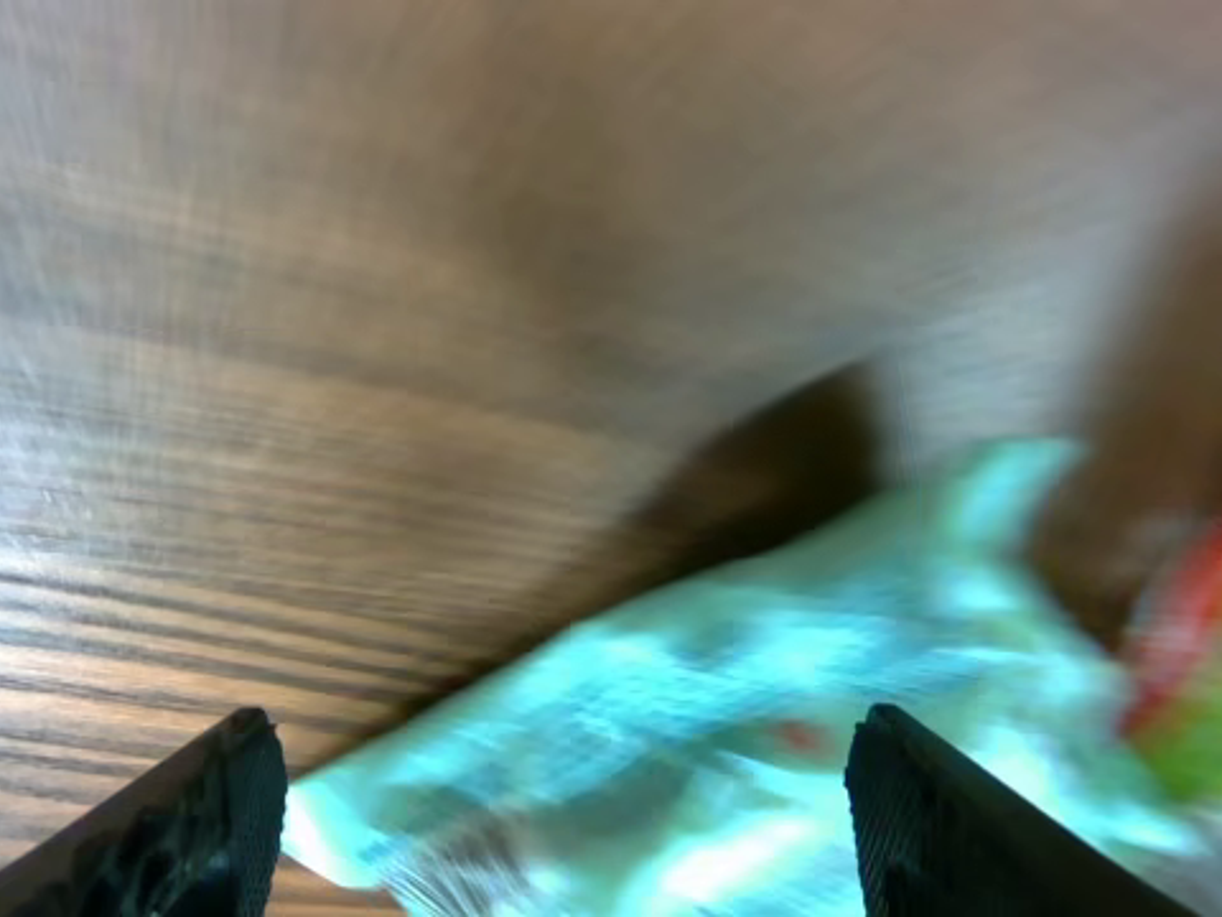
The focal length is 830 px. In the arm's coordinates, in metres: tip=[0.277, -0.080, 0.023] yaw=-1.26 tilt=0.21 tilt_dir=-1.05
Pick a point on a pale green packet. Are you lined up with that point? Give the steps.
Pale green packet: at (612, 788)
Going straight down, the gripper lands at: (519, 584)
Offset right in the picture ≈ 0.013 m
Offset up in the picture ≈ -0.031 m
Picture right, in the arm's axes = (cos(yaw), sin(yaw)) = (cos(-1.26), sin(-1.26)) = (0.306, -0.952)
Picture up, in the arm's axes = (-sin(yaw), cos(yaw)) = (0.952, 0.306)
Move = offset right * picture right + offset up * picture up = 0.013 * (0.306, -0.952) + (-0.031) * (0.952, 0.306) = (-0.026, -0.022) m
Goal = tip + move = (0.277, -0.080) + (-0.026, -0.022) = (0.251, -0.102) m
Length of the move = sqrt((-0.026)^2 + (-0.022)^2) = 0.034 m
Lined up (within 0.02 m)? 0.034 >= 0.02, so no
